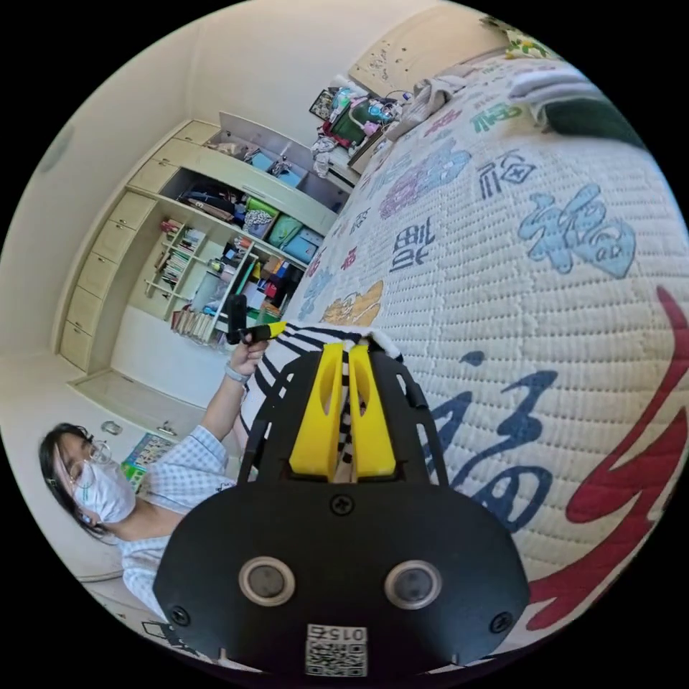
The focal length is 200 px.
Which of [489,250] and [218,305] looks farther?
[218,305]

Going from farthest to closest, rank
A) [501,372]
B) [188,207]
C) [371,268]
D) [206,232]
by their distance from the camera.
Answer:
[206,232] → [188,207] → [371,268] → [501,372]

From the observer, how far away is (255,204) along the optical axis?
1898 millimetres

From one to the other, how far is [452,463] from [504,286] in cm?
12.4

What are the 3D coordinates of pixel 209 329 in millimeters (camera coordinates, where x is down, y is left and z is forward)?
(-199, 1421, 1852)

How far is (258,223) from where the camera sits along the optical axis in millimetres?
1959

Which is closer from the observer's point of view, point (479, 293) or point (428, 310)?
point (479, 293)

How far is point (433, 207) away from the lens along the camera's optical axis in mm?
204

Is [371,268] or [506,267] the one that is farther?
[371,268]

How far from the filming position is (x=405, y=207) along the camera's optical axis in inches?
10.19

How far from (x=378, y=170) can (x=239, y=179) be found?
2257 mm

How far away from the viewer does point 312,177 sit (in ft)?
7.141

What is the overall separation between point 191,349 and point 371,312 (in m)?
2.719

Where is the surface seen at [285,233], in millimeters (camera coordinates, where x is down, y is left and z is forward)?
(-1387, 712, 2148)

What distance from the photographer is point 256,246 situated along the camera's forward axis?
1.995 meters

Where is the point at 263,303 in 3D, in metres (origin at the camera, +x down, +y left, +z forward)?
(-0.574, 1.019, 2.396)

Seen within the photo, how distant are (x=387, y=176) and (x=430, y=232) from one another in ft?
1.209

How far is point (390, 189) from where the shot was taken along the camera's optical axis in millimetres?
347

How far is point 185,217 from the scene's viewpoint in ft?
5.494

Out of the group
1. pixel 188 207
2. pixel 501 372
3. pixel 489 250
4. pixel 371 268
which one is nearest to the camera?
pixel 501 372

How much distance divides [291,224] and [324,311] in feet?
7.645

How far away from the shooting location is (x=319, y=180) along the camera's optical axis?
87.36 inches

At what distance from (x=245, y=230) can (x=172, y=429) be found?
227.0 centimetres
